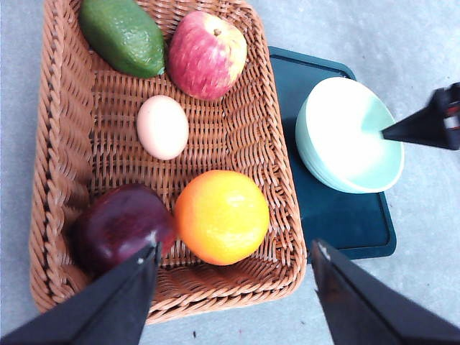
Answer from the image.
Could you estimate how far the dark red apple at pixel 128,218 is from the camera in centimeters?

21 cm

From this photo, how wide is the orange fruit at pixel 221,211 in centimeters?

7 cm

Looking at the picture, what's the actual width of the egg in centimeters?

4 cm

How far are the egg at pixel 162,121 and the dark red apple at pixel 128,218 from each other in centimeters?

9 cm

